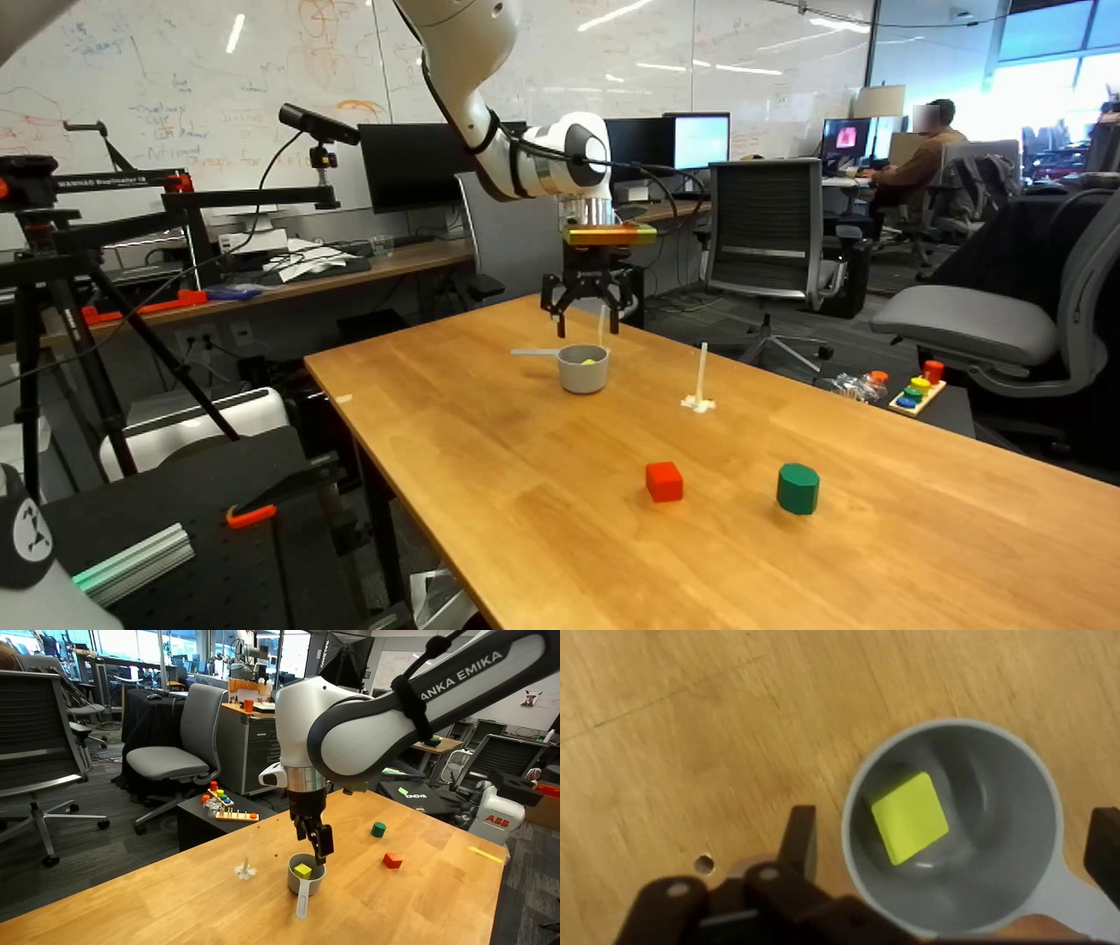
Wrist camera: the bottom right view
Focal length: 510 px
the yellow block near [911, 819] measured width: 3.1 cm
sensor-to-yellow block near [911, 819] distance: 22.8 cm
